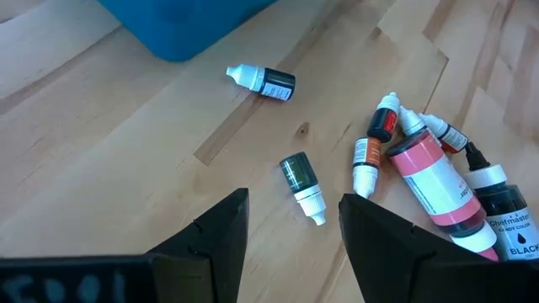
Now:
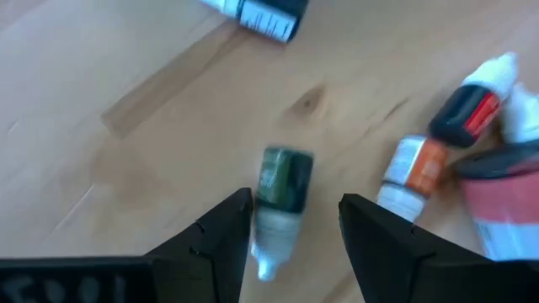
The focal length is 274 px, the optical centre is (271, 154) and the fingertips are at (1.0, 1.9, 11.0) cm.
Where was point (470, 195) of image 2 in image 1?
[396, 163]
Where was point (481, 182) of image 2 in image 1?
[399, 154]
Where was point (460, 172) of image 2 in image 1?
[389, 154]
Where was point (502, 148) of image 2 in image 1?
[405, 138]
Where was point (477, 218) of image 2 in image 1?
[404, 173]
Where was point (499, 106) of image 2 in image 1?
[397, 117]
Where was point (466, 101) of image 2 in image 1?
[381, 116]
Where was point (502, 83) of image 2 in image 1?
[394, 105]
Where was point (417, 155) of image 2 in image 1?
[366, 147]
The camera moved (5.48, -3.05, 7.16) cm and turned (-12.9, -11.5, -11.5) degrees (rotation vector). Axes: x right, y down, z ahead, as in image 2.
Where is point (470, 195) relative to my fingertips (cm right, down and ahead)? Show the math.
Match in image 1: (396, 163)
Lens distortion: small
With the camera's turn undone = (396, 163) rotated by (12.9, 11.5, 11.5) degrees = (473, 133)
Disparity in y = 133 − 195 = -62 px
Pixels from centre = 133 − 154 = -21 px
Depth = (focal length × move down − pixels from centre × move ahead) ÷ disparity = (274 × (-3.05) − (-21) × 7.16) ÷ (-62) = (-835.7 − (-150.36)) ÷ (-62) = -685.34 ÷ (-62) = 11.1 cm
Right of the camera = (x − centre x) × depth ÷ focal length = (470 − 271) × 11.1 ÷ 274 = 8.1 cm
Down from the camera = (y − centre y) × depth ÷ focal length = (195 − 154) × 11.1 ÷ 274 = 1.7 cm
Offset = (right, down, depth) − fingertips = (8.1, 1.7, 11.1) − (1.0, 1.9, 11.0) = (7.1, -0.2, 0.1) cm
Between the fingers? no
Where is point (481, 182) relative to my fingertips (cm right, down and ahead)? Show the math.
Match in image 1: (399, 154)
Lens distortion: small
With the camera's turn undone = (399, 154) rotated by (12.9, 11.5, 11.5) degrees = (480, 123)
Disparity in y = 123 − 182 = -59 px
Pixels from centre = 123 − 154 = -31 px
Depth = (focal length × move down − pixels from centre × move ahead) ÷ disparity = (274 × (-3.05) − (-31) × 7.16) ÷ (-59) = (-835.7 − (-221.96)) ÷ (-59) = -613.74 ÷ (-59) = 10.4 cm
Right of the camera = (x − centre x) × depth ÷ focal length = (481 − 271) × 10.4 ÷ 274 = 8.0 cm
Down from the camera = (y − centre y) × depth ÷ focal length = (182 − 154) × 10.4 ÷ 274 = 1.1 cm
Offset = (right, down, depth) − fingertips = (8.0, 1.1, 10.4) − (1.0, 1.9, 11.0) = (7.0, -0.8, -0.6) cm
Between the fingers? no
